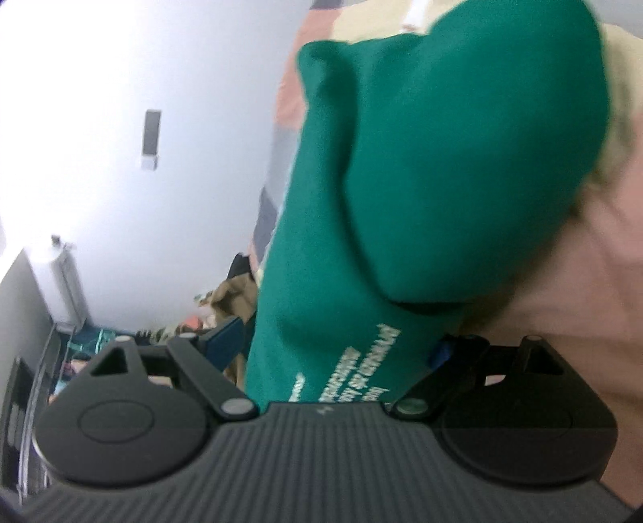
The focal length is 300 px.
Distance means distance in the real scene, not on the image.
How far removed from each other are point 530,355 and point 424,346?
0.044 metres

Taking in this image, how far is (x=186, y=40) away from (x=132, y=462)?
1658 millimetres

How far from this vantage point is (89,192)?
135.2 centimetres

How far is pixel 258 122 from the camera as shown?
1465 mm

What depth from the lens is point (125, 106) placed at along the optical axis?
1180mm

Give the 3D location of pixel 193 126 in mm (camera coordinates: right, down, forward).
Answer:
(-706, -654, 1374)

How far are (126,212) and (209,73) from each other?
0.943 meters

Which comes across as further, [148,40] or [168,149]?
[168,149]

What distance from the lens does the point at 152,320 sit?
2.031 meters

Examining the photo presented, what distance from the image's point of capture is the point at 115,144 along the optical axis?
1271mm

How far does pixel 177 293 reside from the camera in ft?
6.387

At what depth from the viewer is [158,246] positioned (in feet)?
5.581

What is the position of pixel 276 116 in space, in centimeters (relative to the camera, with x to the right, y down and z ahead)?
(-10.2, -27.1, 55.5)

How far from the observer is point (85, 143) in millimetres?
1193

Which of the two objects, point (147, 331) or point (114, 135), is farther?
point (147, 331)

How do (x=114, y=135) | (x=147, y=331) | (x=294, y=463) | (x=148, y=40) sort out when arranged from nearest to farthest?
(x=294, y=463)
(x=148, y=40)
(x=114, y=135)
(x=147, y=331)

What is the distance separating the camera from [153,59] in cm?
109.6

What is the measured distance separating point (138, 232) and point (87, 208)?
393mm

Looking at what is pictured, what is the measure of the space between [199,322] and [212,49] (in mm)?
1781

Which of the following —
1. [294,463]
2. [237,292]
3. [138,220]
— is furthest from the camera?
[138,220]

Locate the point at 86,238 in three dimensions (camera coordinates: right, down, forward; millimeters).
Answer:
(-1583, -84, 1501)

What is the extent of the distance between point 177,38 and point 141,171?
0.758 m

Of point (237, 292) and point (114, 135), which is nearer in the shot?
point (237, 292)
